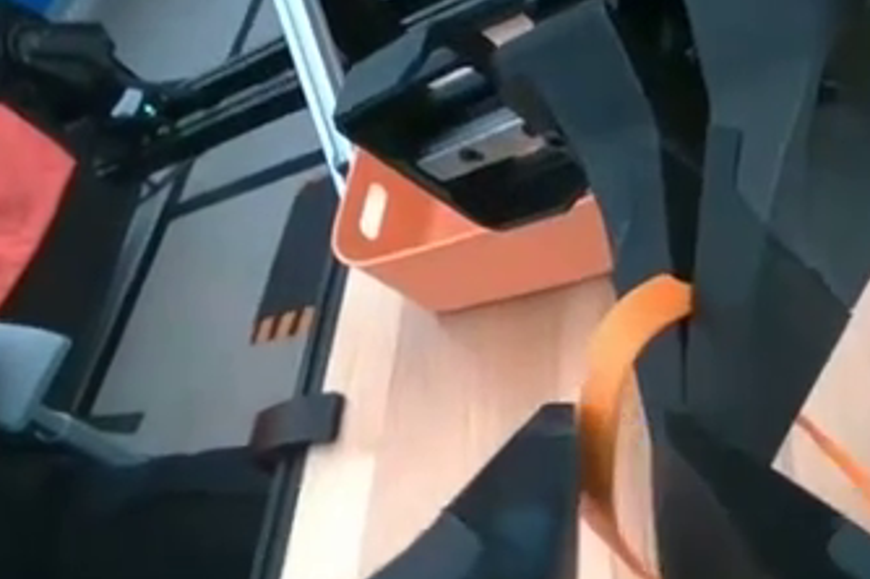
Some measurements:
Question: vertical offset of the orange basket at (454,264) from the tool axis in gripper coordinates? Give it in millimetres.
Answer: Down: 61 millimetres.

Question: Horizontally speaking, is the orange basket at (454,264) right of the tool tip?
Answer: No.

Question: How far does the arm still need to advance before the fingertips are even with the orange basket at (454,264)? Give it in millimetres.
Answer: Roughly 252 millimetres.

